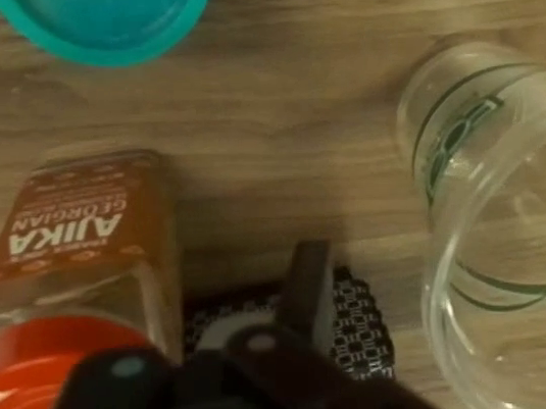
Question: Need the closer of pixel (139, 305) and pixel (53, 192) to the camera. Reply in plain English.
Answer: Pixel (139, 305) is closer.

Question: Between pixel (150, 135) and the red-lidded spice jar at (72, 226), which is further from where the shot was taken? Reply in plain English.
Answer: Pixel (150, 135) is further away.

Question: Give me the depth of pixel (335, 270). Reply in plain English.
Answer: Roughly 28.3 cm from the viewpoint.

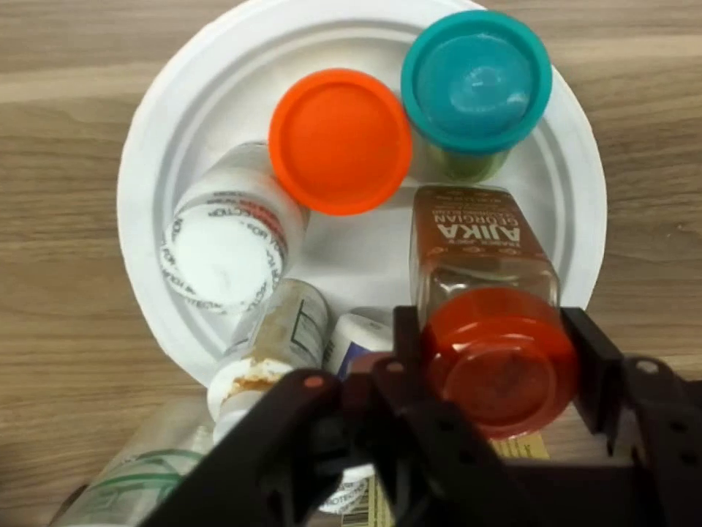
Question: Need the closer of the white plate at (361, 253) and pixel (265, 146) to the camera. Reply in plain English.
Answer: Pixel (265, 146) is closer.

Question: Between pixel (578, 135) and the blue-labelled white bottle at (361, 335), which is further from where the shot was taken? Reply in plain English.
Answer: The blue-labelled white bottle at (361, 335) is further away.

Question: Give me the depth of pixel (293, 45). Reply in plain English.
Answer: Roughly 21.1 cm from the viewpoint.

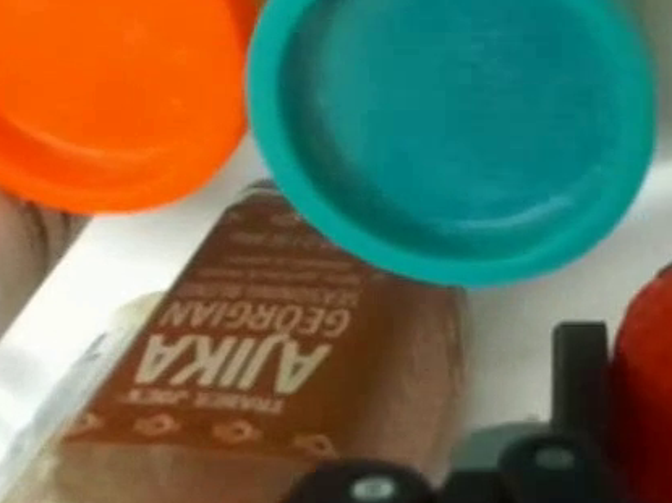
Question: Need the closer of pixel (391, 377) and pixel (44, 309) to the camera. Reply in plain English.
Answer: Pixel (391, 377) is closer.

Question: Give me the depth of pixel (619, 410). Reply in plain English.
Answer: Roughly 14.6 cm from the viewpoint.

